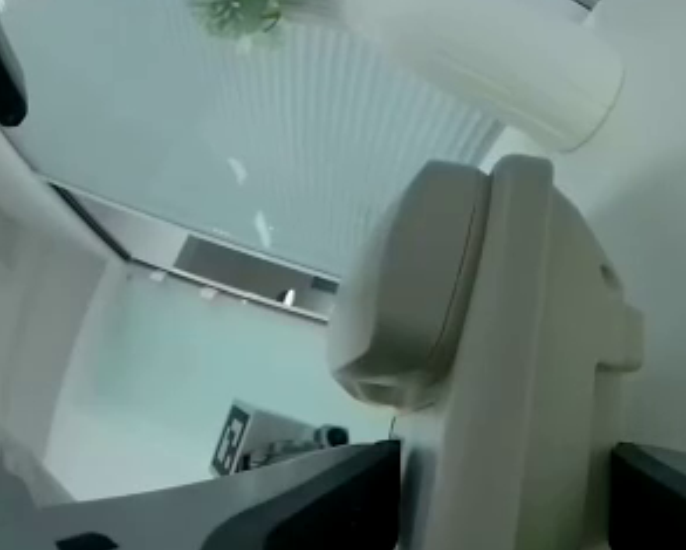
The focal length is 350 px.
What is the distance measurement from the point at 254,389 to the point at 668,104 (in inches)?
79.86

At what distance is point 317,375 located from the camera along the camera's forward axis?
194.0 cm

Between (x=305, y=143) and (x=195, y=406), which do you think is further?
(x=195, y=406)

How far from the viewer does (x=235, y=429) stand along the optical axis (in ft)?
0.891

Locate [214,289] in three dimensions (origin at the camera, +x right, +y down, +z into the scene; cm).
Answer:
(-70.6, 7.6, 207.1)

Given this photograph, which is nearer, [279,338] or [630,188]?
[630,188]

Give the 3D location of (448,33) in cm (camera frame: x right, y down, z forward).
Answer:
(4.9, -13.8, 17.3)

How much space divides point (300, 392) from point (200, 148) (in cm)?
141.6

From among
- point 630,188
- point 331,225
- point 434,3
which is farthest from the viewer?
point 331,225

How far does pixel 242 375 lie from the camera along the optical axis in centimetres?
193.8

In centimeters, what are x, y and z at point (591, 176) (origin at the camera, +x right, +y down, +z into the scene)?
(14.9, -6.4, 17.7)

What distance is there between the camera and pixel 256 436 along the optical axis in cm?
25.6

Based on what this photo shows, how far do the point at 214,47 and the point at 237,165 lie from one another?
0.961 feet

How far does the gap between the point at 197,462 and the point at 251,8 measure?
2066 mm

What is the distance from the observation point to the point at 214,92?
0.627 meters

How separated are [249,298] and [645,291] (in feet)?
6.711

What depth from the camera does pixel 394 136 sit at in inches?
22.21

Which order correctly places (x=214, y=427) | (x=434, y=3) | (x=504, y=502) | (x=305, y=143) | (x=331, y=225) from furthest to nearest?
1. (x=214, y=427)
2. (x=331, y=225)
3. (x=305, y=143)
4. (x=434, y=3)
5. (x=504, y=502)

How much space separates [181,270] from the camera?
212.3 centimetres

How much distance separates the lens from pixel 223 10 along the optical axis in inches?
7.23

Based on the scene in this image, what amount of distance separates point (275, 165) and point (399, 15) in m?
0.610

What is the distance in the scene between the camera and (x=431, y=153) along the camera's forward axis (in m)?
0.562

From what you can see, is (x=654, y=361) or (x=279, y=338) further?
(x=279, y=338)
